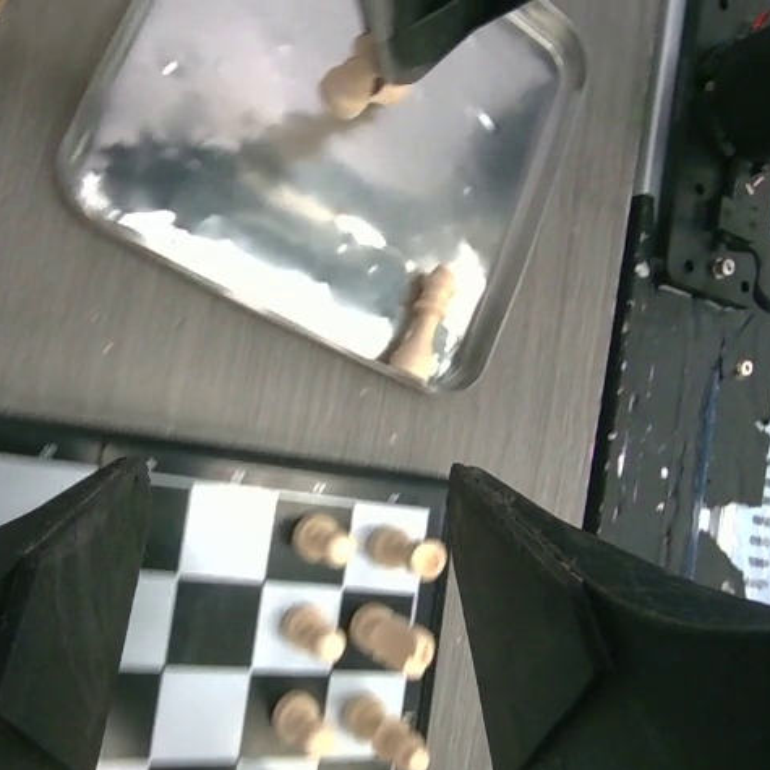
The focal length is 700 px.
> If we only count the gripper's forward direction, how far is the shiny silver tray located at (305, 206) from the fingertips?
6.0 inches along the approach axis.
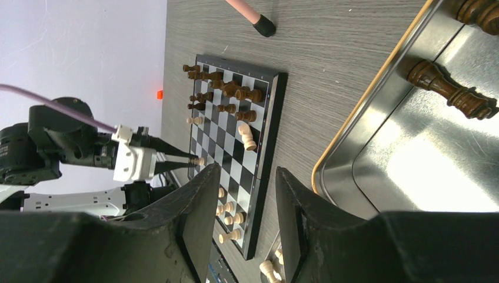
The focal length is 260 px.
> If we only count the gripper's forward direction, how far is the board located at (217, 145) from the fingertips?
7.9 inches along the approach axis.
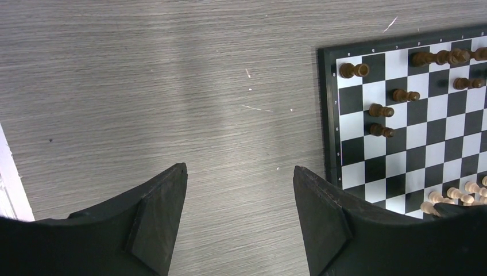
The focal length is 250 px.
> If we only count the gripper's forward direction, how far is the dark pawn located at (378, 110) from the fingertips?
5.1 inches along the approach axis.
